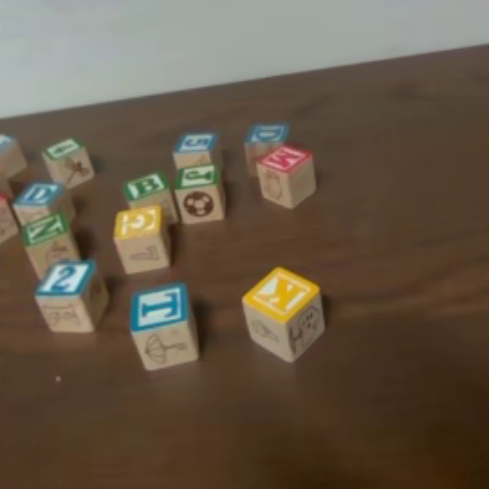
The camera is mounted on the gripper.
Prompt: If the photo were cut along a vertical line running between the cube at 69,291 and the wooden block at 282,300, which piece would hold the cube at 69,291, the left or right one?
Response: left

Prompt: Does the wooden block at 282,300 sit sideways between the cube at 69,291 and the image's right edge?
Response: yes

